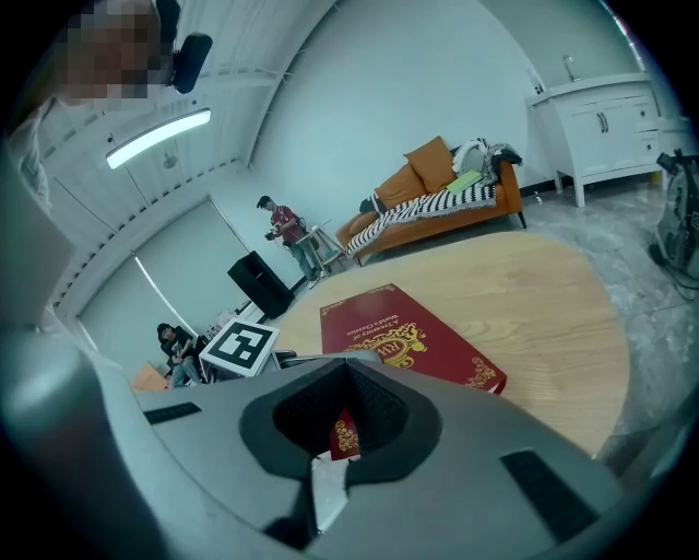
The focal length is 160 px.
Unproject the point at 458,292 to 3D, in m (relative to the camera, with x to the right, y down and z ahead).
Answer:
(0.214, 0.025, 0.283)

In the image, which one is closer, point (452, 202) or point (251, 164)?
point (452, 202)

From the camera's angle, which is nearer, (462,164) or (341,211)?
(462,164)

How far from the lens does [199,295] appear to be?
2460 millimetres

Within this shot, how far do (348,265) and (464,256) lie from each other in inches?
85.09

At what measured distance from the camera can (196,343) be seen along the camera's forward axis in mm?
2200

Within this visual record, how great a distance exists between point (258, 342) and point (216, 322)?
3.383m

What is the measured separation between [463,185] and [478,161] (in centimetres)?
25.3

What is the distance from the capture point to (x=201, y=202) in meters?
2.547

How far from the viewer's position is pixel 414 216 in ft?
3.906

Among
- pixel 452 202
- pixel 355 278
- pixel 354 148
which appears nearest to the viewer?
pixel 355 278

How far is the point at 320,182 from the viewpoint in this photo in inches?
91.51

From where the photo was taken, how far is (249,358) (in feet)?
0.450

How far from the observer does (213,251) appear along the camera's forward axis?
268.1 centimetres

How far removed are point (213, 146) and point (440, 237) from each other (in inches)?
145.87

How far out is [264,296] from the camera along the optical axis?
257.3 cm

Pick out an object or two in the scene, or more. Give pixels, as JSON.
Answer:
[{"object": "book", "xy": [403, 333]}]

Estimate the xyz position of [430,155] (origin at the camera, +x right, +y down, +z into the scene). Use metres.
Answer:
(0.755, -1.100, 1.186)
